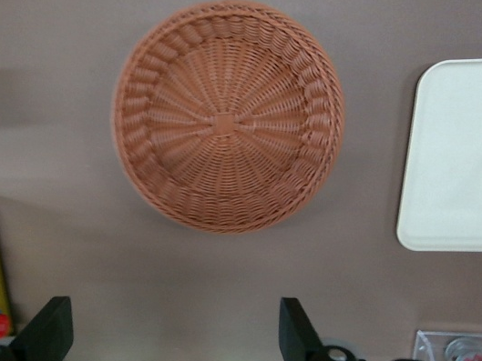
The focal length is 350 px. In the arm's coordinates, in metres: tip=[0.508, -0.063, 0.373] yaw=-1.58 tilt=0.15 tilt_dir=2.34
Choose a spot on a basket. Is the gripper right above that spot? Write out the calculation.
Basket: pixel (228, 116)
Spot straight below the gripper: (220, 160)
Offset right in the picture ≈ 0.010 m
Offset up in the picture ≈ 0.062 m
Picture right, in the arm's axes = (cos(yaw), sin(yaw)) = (cos(-1.58), sin(-1.58)) = (-0.009, -1.000)
Picture up, in the arm's axes = (-sin(yaw), cos(yaw)) = (1.000, -0.009)
Move = offset right × picture right + offset up × picture up = 0.010 × (-0.009, -1.000) + 0.062 × (1.000, -0.009) = (0.062, -0.011) m
Target = tip + move = (0.508, -0.063) + (0.062, -0.011) = (0.570, -0.074) m
Distance to move = √(0.062² + (-0.011)²) = 0.063 m
Lined up (within 0.02 m)? 0.063 ≥ 0.02, so no
